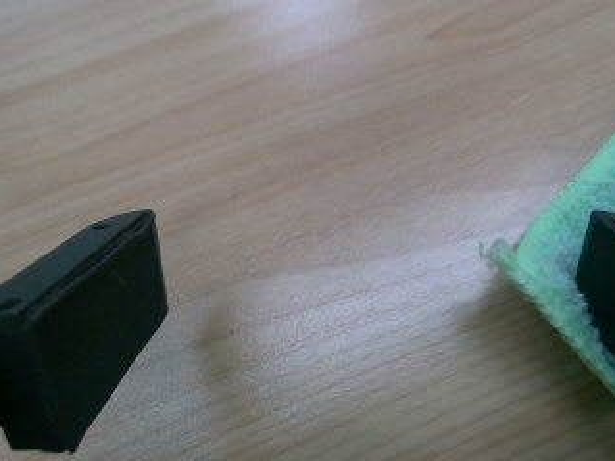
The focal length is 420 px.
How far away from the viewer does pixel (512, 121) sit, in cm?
12.2 centimeters
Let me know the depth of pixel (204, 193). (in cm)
12.7 centimeters
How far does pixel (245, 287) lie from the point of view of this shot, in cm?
11.3 centimeters
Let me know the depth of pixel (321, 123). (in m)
0.131 meters
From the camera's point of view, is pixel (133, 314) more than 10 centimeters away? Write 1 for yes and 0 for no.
0
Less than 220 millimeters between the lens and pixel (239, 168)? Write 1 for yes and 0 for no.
1
